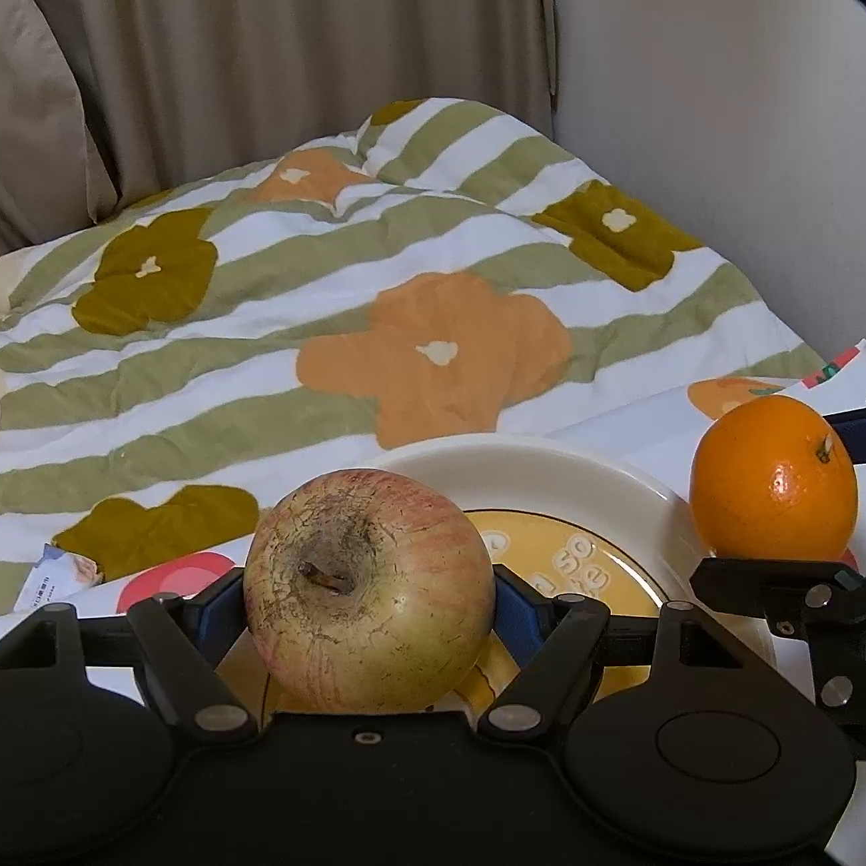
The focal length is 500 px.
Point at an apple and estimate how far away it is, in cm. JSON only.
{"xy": [369, 578], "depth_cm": 11.5}
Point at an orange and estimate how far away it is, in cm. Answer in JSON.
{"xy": [773, 482], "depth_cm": 9.8}
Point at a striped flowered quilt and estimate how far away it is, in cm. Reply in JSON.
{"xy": [114, 392], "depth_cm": 56.1}
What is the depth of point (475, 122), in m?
0.703
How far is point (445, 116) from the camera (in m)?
0.717
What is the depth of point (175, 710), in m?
0.062
